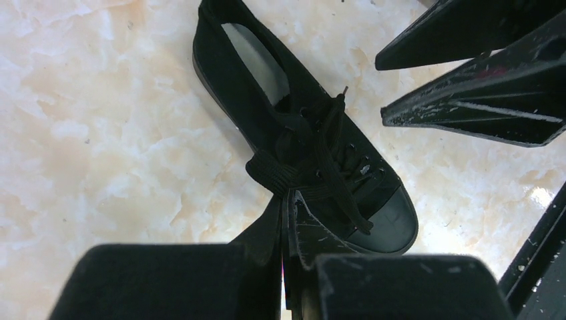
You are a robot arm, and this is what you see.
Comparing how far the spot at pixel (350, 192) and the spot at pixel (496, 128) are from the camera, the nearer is the spot at pixel (496, 128).
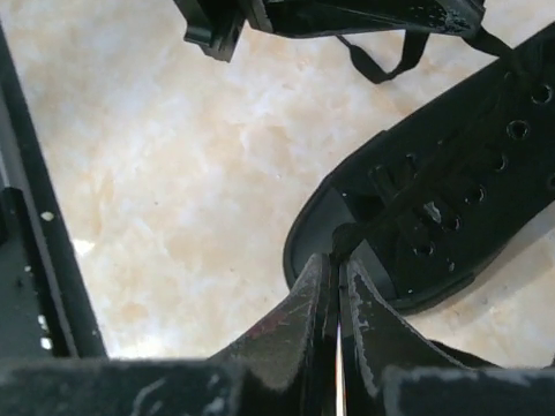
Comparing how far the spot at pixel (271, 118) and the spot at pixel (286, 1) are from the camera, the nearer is the spot at pixel (286, 1).
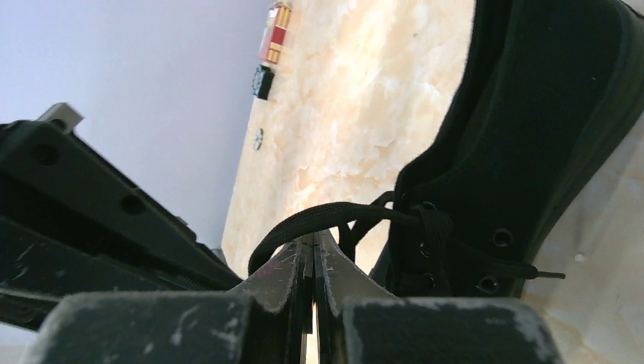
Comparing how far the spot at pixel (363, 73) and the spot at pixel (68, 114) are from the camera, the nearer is the spot at pixel (68, 114).
